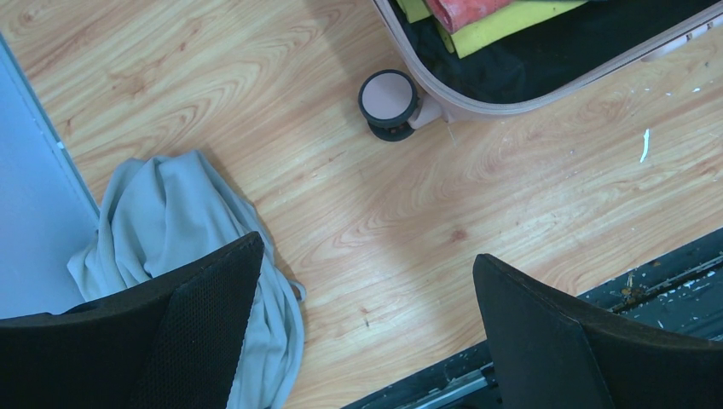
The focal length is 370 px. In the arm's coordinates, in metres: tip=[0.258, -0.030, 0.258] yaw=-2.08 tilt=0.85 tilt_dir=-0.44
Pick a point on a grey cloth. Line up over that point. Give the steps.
Grey cloth: pixel (174, 213)
Going straight down, the gripper lands at: (388, 219)
Offset right in the picture ≈ -0.200 m
Offset up in the picture ≈ 0.005 m
Picture right, in the arm's axes = (cos(yaw), sin(yaw)) = (cos(-2.08), sin(-2.08)) = (-0.487, -0.873)
Picture up, in the arm's axes = (-sin(yaw), cos(yaw)) = (0.873, -0.487)
Move = offset right · picture right + offset up · picture up = -0.200 · (-0.487, -0.873) + 0.005 · (0.873, -0.487) = (0.102, 0.172) m
New position = tip + move = (0.258, -0.030) + (0.102, 0.172) = (0.360, 0.142) m
Length of the move = √(0.102² + 0.172²) = 0.200 m
Lined up to begin with (within 0.02 m)? 0.200 ≥ 0.02, so no
